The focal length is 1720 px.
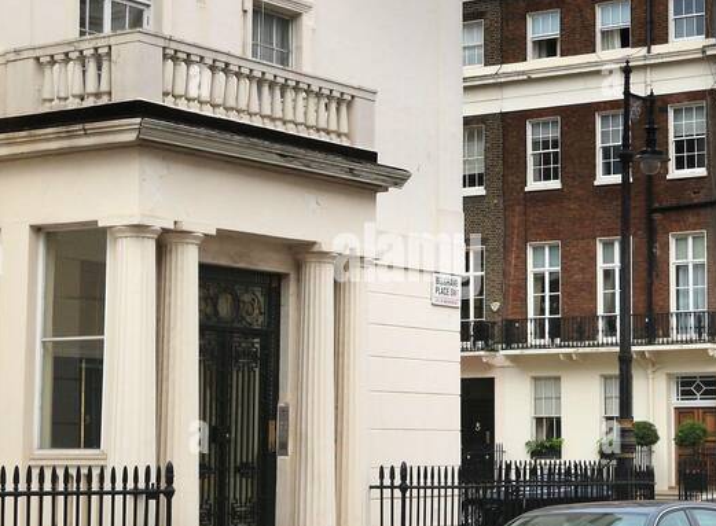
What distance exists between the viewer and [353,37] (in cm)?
2315

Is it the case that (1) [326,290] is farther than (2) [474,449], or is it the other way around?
(2) [474,449]

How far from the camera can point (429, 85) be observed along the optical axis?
24.4 metres

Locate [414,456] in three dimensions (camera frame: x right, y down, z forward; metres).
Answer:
(0.76, 2.60, 23.00)

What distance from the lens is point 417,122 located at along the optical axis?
24.1 meters

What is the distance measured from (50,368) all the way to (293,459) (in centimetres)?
340

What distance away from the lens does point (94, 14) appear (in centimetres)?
1980

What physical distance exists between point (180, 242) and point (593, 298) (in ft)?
105

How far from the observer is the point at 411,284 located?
23087 mm

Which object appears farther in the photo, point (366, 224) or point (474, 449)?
point (474, 449)

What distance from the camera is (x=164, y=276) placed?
1832 cm

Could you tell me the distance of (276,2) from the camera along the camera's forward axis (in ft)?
72.1

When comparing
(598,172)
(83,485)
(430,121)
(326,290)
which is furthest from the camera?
(598,172)

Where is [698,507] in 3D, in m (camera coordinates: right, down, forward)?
(2.85, 2.05, 14.25)

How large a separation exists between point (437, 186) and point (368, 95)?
3557 mm

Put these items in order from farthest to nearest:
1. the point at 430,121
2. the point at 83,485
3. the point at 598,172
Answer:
the point at 598,172 > the point at 430,121 > the point at 83,485

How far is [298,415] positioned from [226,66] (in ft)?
13.8

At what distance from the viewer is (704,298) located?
1884 inches

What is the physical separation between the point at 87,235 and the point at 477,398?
33818mm

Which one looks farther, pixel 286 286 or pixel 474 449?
pixel 474 449

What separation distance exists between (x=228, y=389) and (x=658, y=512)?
7.25 m

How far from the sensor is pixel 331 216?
20.2 metres

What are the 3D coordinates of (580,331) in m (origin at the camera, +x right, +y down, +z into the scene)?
(6.38, 1.97, 49.05)
